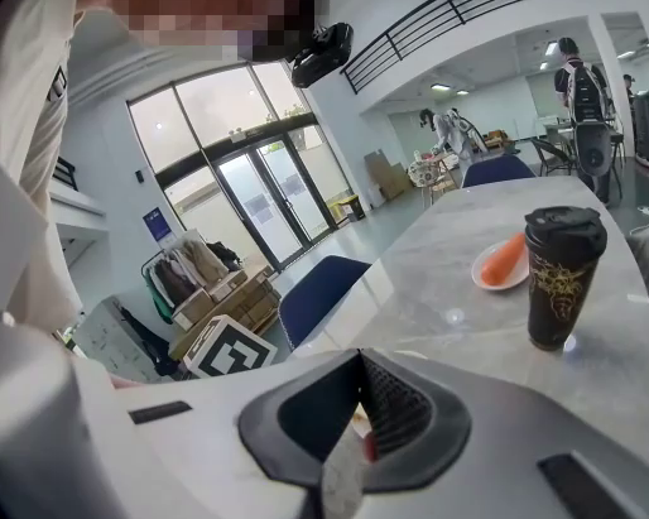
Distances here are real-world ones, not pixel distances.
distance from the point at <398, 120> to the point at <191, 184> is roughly 5.55 meters
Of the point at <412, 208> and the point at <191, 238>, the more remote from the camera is the point at <412, 208>.
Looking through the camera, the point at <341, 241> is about 3.63 meters away.
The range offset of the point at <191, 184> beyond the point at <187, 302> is 1.06 meters.
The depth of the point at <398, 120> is 4.65 meters.
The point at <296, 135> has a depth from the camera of 3.78 meters.
